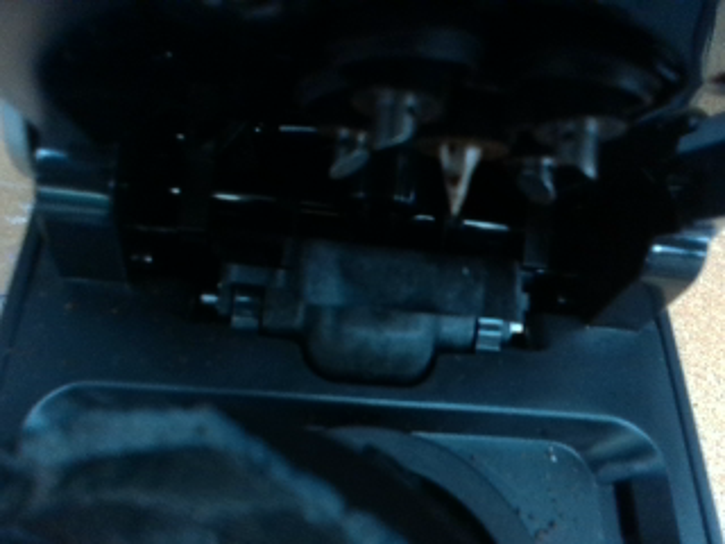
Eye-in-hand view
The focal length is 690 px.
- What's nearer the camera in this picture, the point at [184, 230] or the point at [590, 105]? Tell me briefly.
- Looks like the point at [590, 105].
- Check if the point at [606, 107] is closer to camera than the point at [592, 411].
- yes
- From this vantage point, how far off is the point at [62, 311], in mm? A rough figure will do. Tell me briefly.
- Depth: 112 mm.
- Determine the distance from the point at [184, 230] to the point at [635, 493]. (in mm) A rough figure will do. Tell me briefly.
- Around 91 mm.
